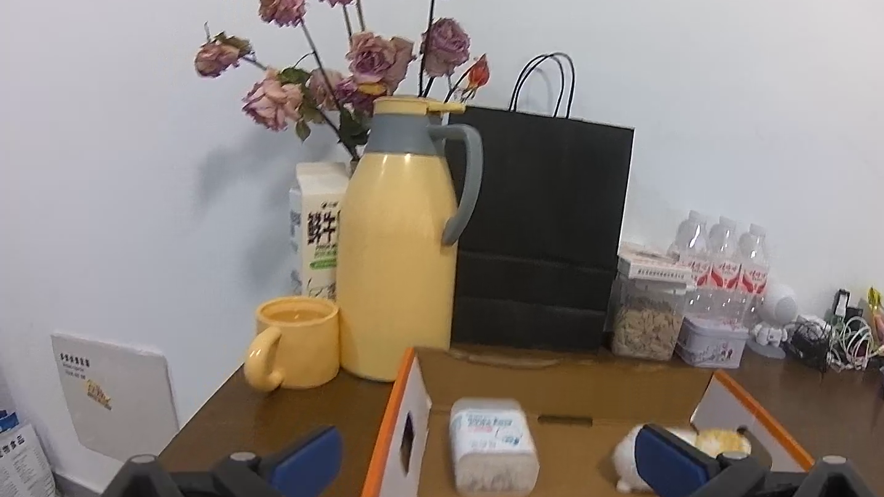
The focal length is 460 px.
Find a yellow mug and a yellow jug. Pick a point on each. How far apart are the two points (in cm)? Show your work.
Yellow mug: at (296, 341), depth ≈ 45.2 cm
Yellow jug: at (401, 261), depth ≈ 47.6 cm
Offset in the image plane ≈ 13.8 cm
Depth offset = 47.6 − 45.2 = 2.4 cm
Total distance = √(offset in the image plane² + depth offset²) = √(13.8² + 2.4²) = 14.0 cm
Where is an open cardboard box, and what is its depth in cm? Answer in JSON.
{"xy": [394, 433], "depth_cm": 31.1}
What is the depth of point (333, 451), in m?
0.129
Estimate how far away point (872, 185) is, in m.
0.696
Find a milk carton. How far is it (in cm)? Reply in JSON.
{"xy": [314, 236], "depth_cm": 54.2}
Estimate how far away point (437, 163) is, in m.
0.477
